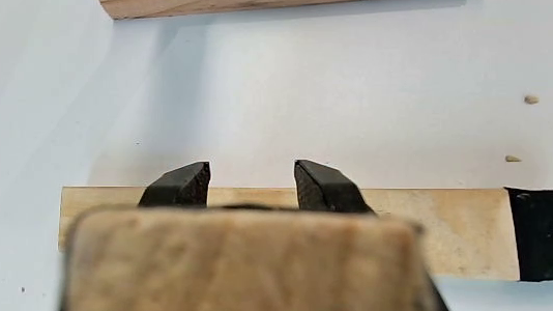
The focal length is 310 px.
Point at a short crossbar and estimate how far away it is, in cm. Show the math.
Location: (243, 285)
Opposite edges: (62, 284), (432, 291)
Apparent span = sqrt((432 - 62)^2 + (291 - 284)^2) = 370 px
Physical span ≈ 6.4 cm
Distance from the camera = focal length * physical span / apparent span = 310 * 6.4 / 370 = 5.4 cm
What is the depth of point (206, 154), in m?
0.191
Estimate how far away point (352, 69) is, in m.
0.185
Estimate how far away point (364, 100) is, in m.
0.177
